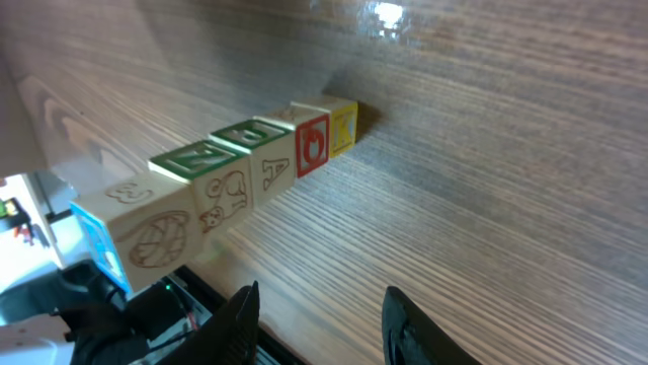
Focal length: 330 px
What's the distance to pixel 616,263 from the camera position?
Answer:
6.0 inches.
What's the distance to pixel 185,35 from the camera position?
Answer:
10.8 inches.
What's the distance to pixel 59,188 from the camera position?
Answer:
78.3 inches.
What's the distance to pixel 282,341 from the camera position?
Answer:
14.9 inches.
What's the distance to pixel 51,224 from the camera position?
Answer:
80.1 inches.
